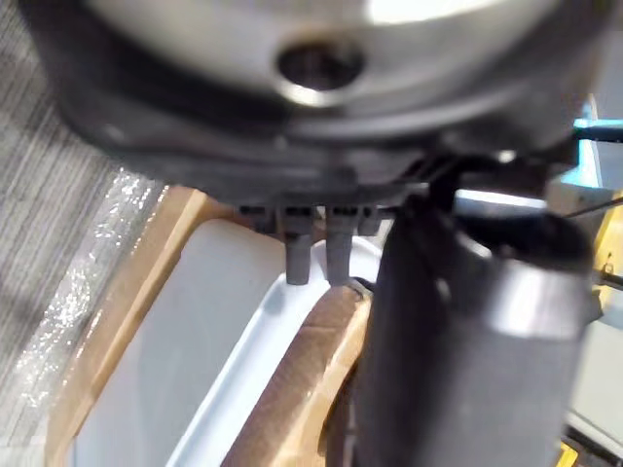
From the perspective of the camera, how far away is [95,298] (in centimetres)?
62.1

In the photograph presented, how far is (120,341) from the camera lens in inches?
18.32

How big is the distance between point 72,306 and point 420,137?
78.8cm

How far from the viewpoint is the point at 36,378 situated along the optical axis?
2.009ft

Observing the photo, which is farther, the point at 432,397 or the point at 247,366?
the point at 247,366

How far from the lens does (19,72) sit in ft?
1.416

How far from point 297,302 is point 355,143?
0.498 ft

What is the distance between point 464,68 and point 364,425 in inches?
2.81

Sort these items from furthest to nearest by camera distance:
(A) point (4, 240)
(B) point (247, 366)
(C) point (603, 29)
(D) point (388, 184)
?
(A) point (4, 240)
(B) point (247, 366)
(D) point (388, 184)
(C) point (603, 29)

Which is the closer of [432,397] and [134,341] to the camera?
[432,397]

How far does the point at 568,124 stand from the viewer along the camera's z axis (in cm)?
5.2

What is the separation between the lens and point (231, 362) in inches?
7.81

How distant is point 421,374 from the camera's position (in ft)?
0.168

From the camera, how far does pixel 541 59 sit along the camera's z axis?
0.042m

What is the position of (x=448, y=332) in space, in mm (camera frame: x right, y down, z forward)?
(20, 13, 47)

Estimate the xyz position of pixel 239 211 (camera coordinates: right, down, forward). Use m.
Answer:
(-0.030, -0.013, 0.102)

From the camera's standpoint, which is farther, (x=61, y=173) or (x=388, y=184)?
(x=61, y=173)

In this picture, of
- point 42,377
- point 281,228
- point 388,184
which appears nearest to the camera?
point 388,184

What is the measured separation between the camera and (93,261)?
595mm

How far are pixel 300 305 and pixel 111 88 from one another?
0.160m

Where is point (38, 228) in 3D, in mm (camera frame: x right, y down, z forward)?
(-520, -40, 522)

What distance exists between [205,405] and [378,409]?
18.5 cm

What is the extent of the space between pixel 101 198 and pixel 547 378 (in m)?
0.706
